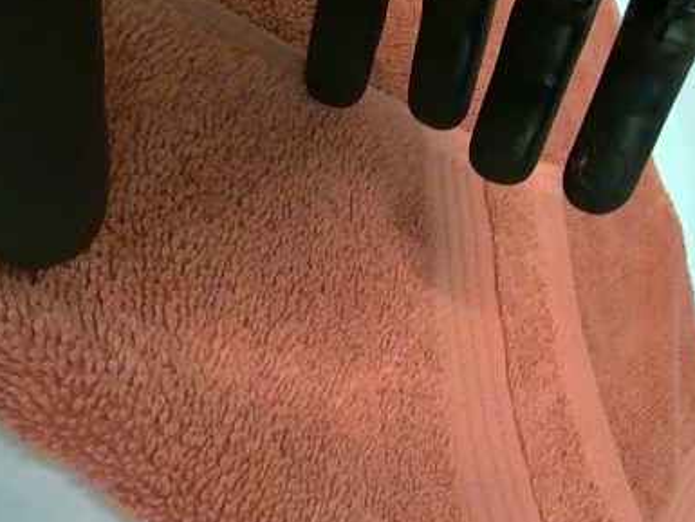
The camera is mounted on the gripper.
The camera depth at point 477,447 is 172 millimetres.
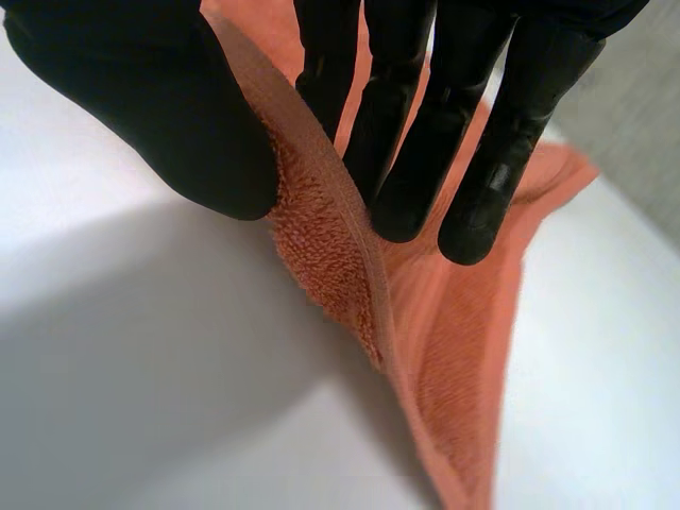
The camera depth at point 622,181 is 578 millimetres.
